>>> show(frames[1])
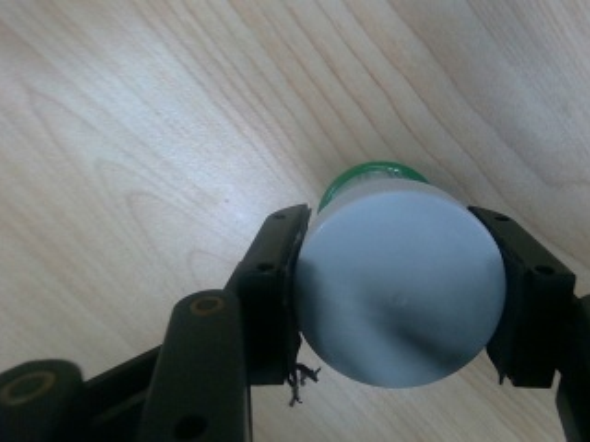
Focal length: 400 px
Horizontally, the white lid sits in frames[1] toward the right.
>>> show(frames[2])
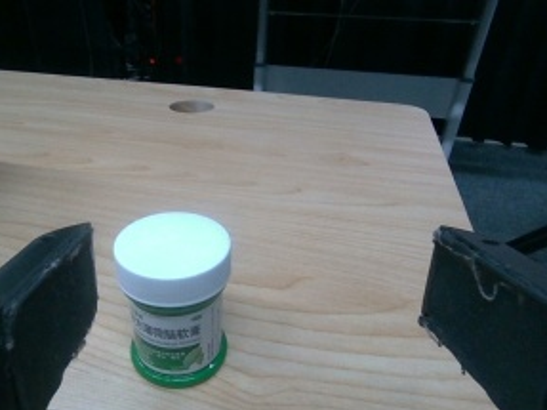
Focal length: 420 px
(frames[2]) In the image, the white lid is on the left.
